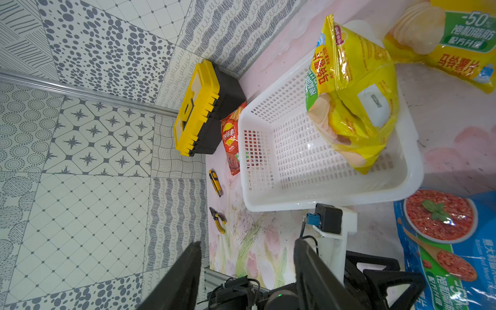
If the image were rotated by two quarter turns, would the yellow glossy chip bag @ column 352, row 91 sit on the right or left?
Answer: Left.
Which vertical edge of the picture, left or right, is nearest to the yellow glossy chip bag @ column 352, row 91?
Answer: Right.
